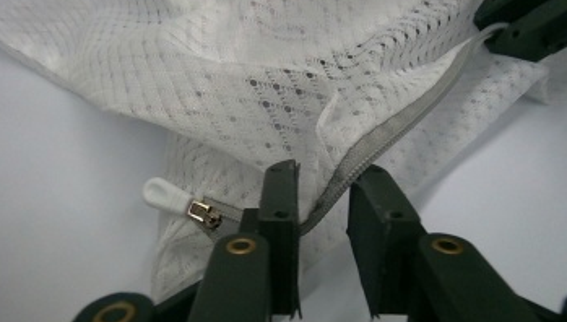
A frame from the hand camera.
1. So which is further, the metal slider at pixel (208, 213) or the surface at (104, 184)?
the surface at (104, 184)
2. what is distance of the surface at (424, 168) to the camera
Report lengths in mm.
135 mm
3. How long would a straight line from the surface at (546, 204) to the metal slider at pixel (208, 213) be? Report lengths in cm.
12.7 cm
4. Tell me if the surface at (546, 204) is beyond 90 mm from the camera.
yes
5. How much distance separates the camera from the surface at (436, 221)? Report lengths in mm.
131 mm
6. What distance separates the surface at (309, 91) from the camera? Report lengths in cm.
11.6 cm
